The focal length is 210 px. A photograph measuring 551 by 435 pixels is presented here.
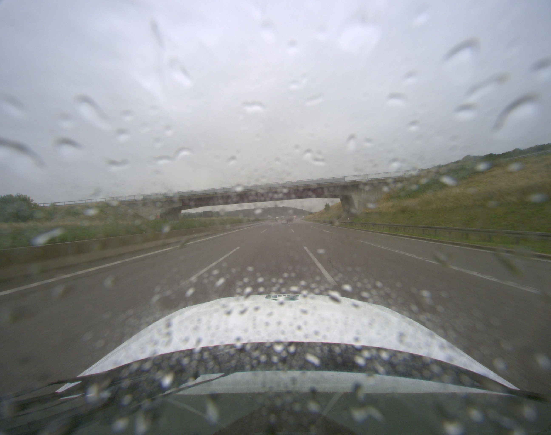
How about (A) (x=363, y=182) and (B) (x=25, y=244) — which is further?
(A) (x=363, y=182)

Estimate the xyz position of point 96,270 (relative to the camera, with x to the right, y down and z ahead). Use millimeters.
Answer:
(-5850, 1696, 6593)

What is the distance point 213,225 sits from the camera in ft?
75.6

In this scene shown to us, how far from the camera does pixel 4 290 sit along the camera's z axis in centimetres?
471

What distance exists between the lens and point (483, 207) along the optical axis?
1605cm

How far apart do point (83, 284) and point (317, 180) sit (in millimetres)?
42332

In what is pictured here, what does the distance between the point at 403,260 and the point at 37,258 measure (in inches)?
452

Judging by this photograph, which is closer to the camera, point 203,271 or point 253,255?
point 203,271

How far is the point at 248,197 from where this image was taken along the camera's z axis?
156 feet

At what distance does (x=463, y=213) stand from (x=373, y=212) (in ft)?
62.9

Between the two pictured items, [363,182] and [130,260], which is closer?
[130,260]

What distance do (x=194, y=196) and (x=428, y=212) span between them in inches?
1746

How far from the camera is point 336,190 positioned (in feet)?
147

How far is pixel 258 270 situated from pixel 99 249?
272 inches

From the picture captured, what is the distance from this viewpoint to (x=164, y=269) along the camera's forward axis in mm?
6386

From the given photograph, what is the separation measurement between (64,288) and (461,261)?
36.1 feet

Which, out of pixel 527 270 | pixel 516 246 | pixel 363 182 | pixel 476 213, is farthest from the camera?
pixel 363 182

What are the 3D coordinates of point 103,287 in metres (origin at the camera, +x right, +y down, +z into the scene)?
(-4.03, 1.60, 4.71)

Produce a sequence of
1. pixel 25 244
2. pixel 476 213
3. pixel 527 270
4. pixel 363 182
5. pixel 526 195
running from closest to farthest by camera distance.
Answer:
pixel 527 270
pixel 25 244
pixel 526 195
pixel 476 213
pixel 363 182

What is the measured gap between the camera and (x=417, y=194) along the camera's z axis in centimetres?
3152

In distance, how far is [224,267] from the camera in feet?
20.9

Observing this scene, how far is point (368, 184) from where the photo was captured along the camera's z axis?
43152mm

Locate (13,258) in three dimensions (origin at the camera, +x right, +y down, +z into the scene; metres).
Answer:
(-7.26, 1.13, 5.64)
